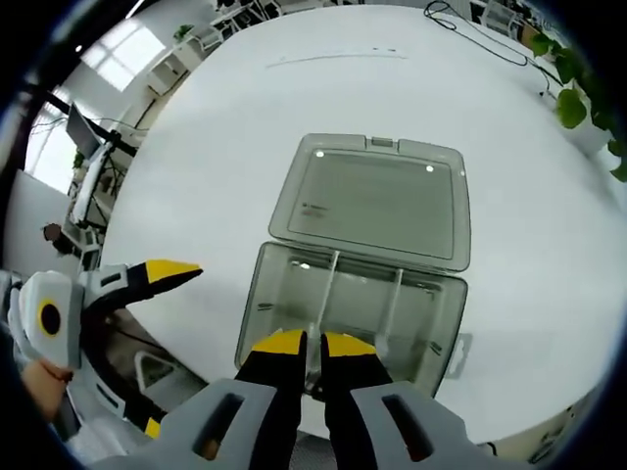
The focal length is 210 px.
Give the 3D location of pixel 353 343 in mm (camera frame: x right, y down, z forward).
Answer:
(19, 51, 92)

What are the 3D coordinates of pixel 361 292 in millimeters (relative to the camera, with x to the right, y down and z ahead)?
(42, 47, 177)

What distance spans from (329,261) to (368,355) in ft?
0.364

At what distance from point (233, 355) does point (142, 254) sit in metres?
0.271

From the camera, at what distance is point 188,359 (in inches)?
8.30

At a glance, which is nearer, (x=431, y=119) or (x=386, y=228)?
(x=386, y=228)

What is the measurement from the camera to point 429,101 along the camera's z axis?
20.5 centimetres

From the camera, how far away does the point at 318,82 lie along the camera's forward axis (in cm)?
26.6

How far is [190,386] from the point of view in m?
0.188

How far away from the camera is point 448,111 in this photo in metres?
0.194

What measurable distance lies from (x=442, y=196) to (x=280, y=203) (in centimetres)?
14.5

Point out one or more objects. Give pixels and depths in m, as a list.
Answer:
- box (251, 313): 0.156 m
- divider (324, 305): 0.181 m

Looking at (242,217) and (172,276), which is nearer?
(172,276)

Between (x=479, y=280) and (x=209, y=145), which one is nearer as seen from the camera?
(x=479, y=280)

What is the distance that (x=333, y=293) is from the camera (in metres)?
0.184

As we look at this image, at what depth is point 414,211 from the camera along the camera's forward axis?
161 millimetres

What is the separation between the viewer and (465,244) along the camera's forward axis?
0.129 metres

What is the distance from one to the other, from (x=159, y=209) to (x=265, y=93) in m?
0.285
